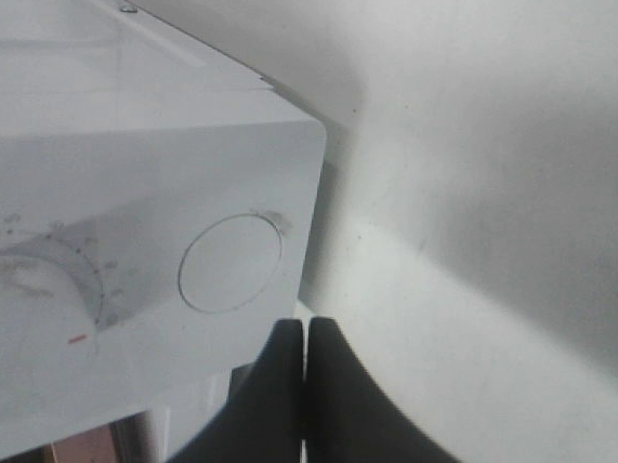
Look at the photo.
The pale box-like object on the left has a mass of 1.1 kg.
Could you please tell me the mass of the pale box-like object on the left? Its mass is 1.1 kg.
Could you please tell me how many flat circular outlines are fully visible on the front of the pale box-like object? Just one.
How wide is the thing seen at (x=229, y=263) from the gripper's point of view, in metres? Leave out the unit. 0.035
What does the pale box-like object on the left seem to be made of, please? It seems to be made of smooth, hard plastic or painted metal.
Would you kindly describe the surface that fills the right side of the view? A plain, pale, smooth surface.
